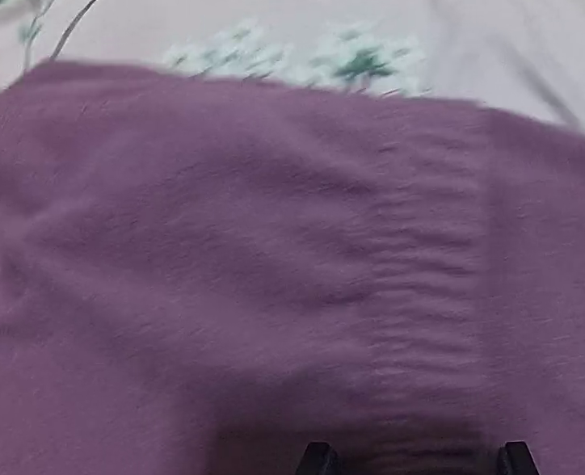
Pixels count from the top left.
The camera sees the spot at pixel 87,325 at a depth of 15 centimetres.
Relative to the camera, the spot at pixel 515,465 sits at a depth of 9 centimetres.
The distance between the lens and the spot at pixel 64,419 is 14 centimetres.
